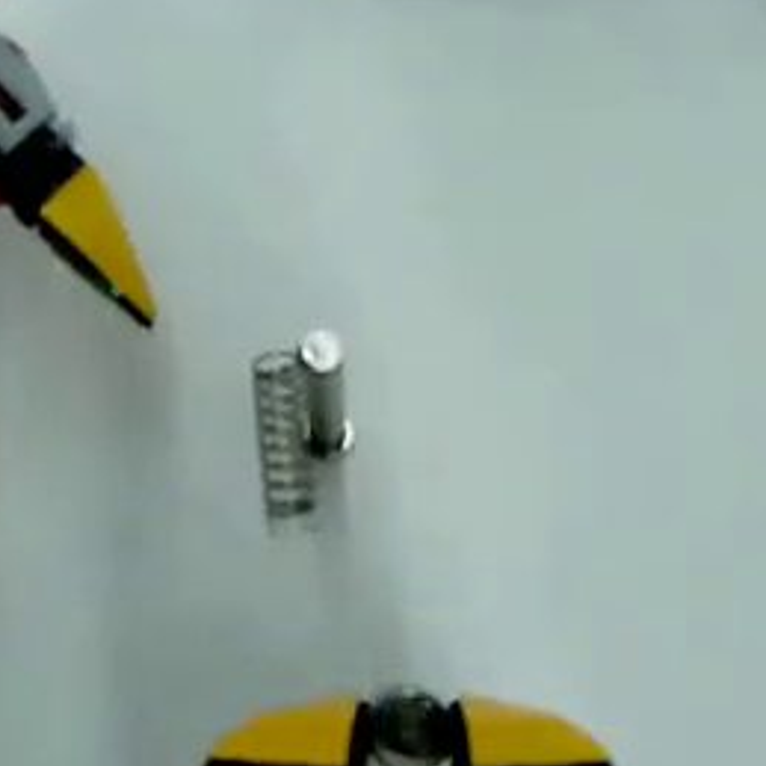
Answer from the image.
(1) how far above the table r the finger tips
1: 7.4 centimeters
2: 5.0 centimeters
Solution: 2
